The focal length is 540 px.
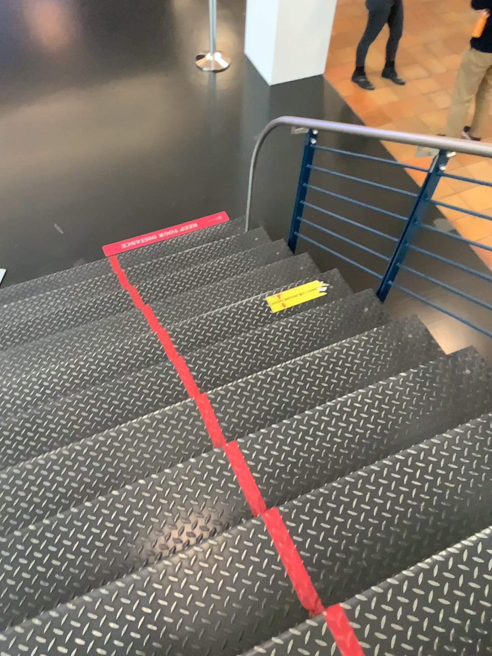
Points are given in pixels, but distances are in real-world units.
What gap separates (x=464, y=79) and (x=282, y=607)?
171 inches

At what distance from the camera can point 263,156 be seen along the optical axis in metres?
4.57

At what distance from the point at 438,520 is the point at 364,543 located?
0.23m

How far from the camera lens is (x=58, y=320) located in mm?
3078

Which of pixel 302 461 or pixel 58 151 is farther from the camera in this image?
pixel 58 151

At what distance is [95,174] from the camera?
4523mm

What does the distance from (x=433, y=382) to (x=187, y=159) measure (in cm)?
334

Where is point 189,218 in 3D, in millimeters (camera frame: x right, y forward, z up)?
(-438, 4305, 819)

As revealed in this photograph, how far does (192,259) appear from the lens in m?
3.57

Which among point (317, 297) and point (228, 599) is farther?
point (317, 297)

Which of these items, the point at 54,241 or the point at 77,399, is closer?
the point at 77,399

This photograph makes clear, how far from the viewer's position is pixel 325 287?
9.49ft

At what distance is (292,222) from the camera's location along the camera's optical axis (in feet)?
13.9

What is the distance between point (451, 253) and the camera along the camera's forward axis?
13.4 feet

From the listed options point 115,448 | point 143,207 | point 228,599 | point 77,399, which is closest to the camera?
point 228,599

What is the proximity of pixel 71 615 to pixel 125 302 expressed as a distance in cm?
193

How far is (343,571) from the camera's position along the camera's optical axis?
4.80 feet

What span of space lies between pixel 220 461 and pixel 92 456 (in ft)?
1.63

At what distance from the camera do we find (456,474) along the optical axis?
1.62 metres

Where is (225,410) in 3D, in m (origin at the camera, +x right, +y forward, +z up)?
(-0.07, 2.08, -0.34)

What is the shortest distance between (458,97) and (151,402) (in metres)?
3.78

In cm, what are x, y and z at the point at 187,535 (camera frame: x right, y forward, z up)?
(-17, 161, -64)

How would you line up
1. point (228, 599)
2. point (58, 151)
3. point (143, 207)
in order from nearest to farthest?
point (228, 599) < point (143, 207) < point (58, 151)
